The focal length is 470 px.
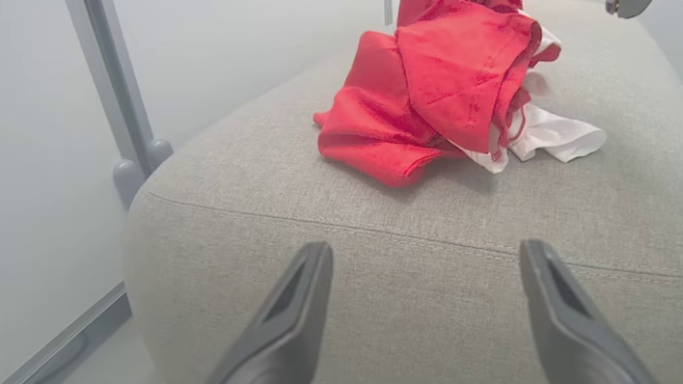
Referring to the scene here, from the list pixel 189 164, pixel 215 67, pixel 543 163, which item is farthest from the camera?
pixel 215 67

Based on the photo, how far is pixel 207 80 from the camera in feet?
3.002

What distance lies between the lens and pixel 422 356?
0.342 m

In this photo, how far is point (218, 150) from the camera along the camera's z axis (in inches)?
18.36

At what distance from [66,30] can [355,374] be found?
56.9 cm

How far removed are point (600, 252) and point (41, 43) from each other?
2.184 ft

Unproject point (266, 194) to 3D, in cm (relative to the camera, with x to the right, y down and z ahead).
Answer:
(-5.8, 0.3, 40.0)

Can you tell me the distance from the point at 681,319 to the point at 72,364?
791 millimetres

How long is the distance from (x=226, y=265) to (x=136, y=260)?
0.105m

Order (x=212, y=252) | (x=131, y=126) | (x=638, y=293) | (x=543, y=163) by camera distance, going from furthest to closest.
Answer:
(x=131, y=126) > (x=212, y=252) > (x=543, y=163) > (x=638, y=293)

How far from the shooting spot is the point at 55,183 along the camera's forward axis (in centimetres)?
67.0

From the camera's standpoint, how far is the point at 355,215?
36.1 centimetres

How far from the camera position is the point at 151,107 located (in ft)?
2.651

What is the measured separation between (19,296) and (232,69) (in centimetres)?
52.2

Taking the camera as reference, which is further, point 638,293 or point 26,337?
point 26,337

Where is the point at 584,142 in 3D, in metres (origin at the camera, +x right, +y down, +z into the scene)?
(0.197, -0.042, 0.357)

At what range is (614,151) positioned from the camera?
0.359 metres

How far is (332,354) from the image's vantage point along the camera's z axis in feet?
1.248

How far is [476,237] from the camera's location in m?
0.322

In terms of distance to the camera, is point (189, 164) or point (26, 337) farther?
point (26, 337)

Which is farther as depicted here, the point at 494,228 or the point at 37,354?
the point at 37,354

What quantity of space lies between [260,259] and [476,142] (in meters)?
0.189

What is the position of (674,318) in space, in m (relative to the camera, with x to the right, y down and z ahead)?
(0.215, 0.082, 0.265)
